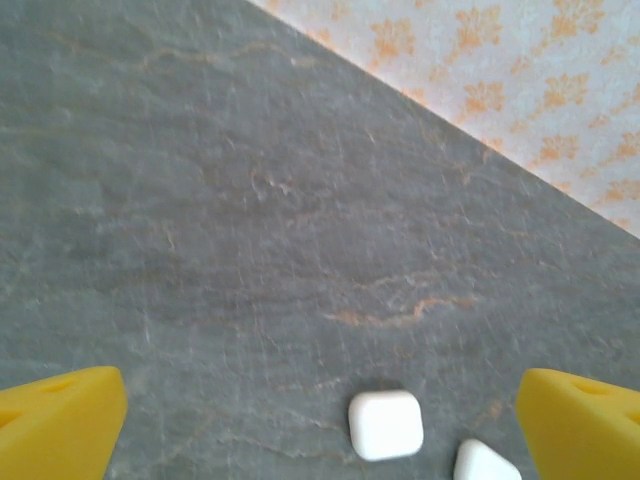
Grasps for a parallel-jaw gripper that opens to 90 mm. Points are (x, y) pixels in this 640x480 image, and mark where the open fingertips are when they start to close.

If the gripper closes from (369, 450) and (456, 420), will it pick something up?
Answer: No

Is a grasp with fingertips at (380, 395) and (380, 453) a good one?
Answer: No

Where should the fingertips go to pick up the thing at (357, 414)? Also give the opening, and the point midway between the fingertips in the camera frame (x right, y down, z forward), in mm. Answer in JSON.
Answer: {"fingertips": [[373, 378], [387, 474]], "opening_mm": 66, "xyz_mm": [49, 138, 294]}

